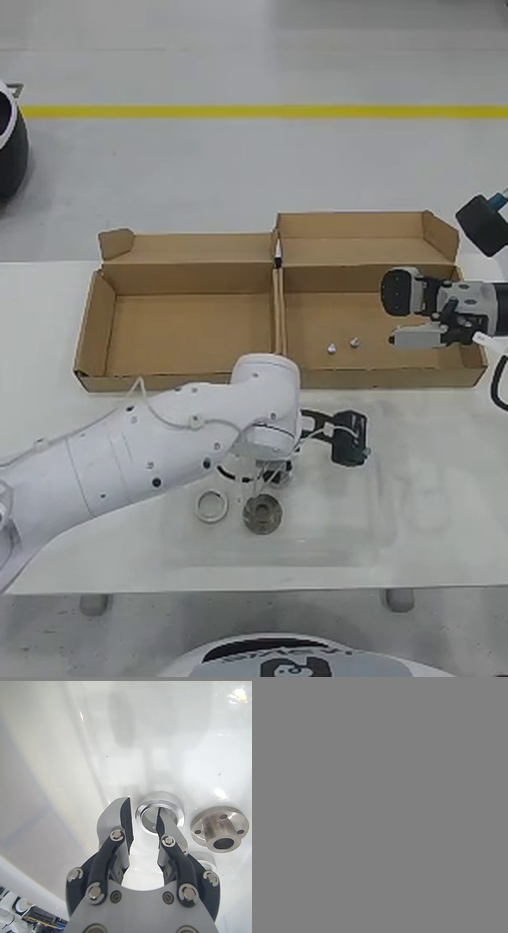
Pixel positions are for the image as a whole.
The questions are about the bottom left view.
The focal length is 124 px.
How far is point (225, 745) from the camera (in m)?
0.088
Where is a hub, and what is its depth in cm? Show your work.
Pixel: (219, 830)
Edges: (208, 848), (230, 807)
Size in pixels = √((230 - 208)² + (848 - 807)²) = 47 px
True size ≈ 4.5 cm
Depth = focal length · true size / size in pixels = 124 · 4.5 / 47 = 11.9 cm
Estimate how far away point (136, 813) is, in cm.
12.9
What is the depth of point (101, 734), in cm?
9.7
